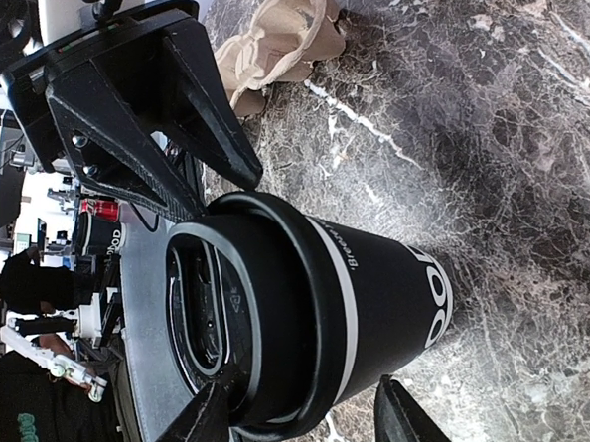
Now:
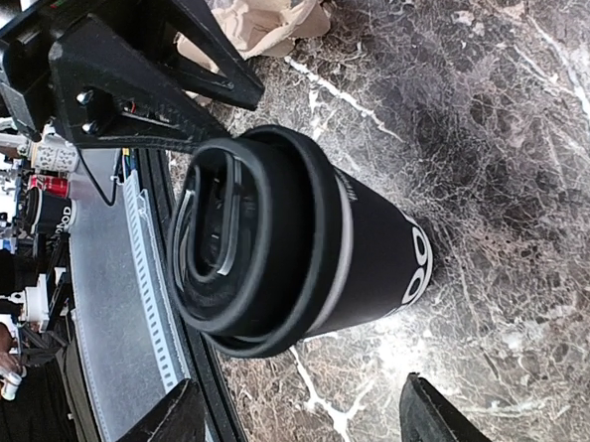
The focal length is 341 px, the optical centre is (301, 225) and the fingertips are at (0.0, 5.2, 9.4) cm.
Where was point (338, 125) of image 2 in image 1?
[356, 152]
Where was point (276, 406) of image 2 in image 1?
[299, 439]
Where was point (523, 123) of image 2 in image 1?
[553, 141]
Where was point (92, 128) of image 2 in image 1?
[93, 172]
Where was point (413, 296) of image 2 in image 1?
[434, 339]
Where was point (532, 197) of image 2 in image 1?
[564, 229]
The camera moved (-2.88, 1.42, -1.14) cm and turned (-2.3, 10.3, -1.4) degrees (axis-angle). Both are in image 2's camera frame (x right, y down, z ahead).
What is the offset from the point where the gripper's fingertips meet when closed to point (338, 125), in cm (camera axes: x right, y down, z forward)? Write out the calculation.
Match in image 1: (356, 152)
Lens distortion: small
Corrected for the turn = (356, 152) rotated by (2.3, -10.3, 1.4) degrees = (296, 139)
Shift in x = 296 - 338 = -42 px
Pixels from centre = 296 - 301 = -5 px
Depth = (focal length * move right - pixels from centre * move ahead) / shift = (341 * (-2.88) - (-5) * (-1.14)) / (-42) = (-982.08 - 5.7) / (-42) = -987.78 / (-42) = 23.5 cm
Right of the camera ~ 2.6 cm
Down from the camera ~ -7.1 cm
Offset = (right, down, depth) - fingertips = (2.6, -7.1, 23.5) - (0.0, 5.2, 9.4) = (2.6, -12.3, 14.1) cm
Is that point where the fingertips would close? no
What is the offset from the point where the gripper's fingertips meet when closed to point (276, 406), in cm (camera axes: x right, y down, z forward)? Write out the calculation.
Match in image 1: (299, 439)
Lens distortion: large, but it mostly cancels out here
Corrected for the turn = (299, 439) rotated by (2.3, -10.3, 1.4) degrees = (233, 423)
Shift in x = 233 - 276 = -43 px
Pixels from centre = 233 - 301 = -68 px
Depth = (focal length * move right - pixels from centre * move ahead) / shift = (341 * (-2.88) - (-68) * (-1.14)) / (-43) = (-982.08 - 77.52) / (-43) = -1059.6 / (-43) = 24.6 cm
Right of the camera ~ -2.0 cm
Down from the camera ~ 14.5 cm
Offset = (right, down, depth) - fingertips = (-2.0, 14.5, 24.6) - (0.0, 5.2, 9.4) = (-2.0, 9.3, 15.2) cm
Is that point where the fingertips would close? no
